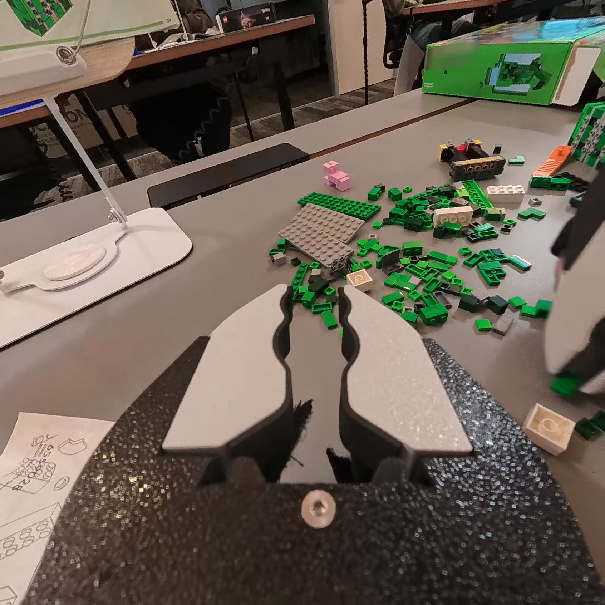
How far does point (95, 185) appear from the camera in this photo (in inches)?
66.16

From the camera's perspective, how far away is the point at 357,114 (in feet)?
1.915

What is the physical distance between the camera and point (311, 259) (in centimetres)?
27.7

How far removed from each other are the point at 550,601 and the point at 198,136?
177.4cm

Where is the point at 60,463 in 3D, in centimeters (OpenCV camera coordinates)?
(-13.5, 9.1, 16.7)

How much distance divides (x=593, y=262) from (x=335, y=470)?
0.164 meters

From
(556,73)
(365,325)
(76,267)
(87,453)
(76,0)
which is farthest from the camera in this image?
(556,73)

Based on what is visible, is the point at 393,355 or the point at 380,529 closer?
the point at 380,529

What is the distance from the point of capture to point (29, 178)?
1.603 metres

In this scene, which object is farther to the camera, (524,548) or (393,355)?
(393,355)

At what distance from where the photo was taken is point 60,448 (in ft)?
0.565

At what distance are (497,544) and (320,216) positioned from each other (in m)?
0.300

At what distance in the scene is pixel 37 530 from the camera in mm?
144

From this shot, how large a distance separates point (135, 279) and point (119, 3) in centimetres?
23.8

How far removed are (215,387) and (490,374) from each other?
16.3 centimetres

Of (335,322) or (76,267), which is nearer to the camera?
(335,322)

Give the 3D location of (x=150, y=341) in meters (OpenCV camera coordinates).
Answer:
(-0.121, 0.032, 0.238)

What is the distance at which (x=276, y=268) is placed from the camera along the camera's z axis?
27.6 cm

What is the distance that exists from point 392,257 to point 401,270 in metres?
0.013

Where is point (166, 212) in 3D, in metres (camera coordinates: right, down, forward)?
(-0.182, -0.121, 0.399)

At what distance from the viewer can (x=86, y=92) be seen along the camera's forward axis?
1248 millimetres

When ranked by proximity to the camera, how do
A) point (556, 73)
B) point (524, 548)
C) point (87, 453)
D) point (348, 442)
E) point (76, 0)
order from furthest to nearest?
point (556, 73), point (76, 0), point (87, 453), point (348, 442), point (524, 548)

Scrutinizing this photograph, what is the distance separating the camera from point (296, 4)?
315.7 centimetres
